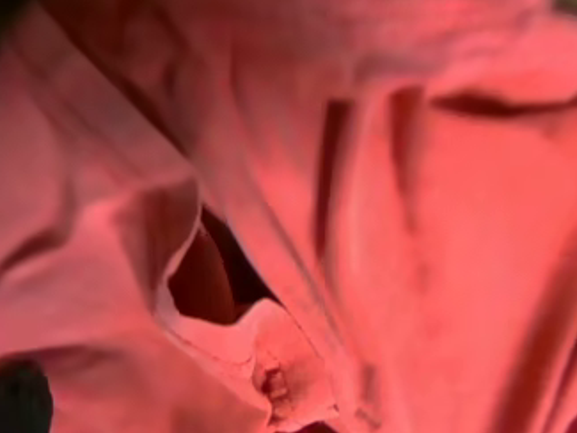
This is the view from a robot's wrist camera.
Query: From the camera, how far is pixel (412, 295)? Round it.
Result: 8 in
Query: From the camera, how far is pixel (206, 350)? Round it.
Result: 6 in
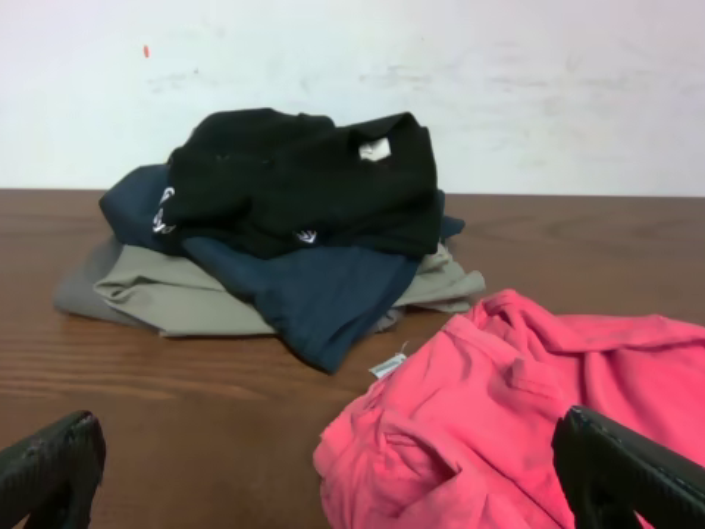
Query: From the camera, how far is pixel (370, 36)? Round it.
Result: 21 in
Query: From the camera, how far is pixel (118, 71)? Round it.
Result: 21 in
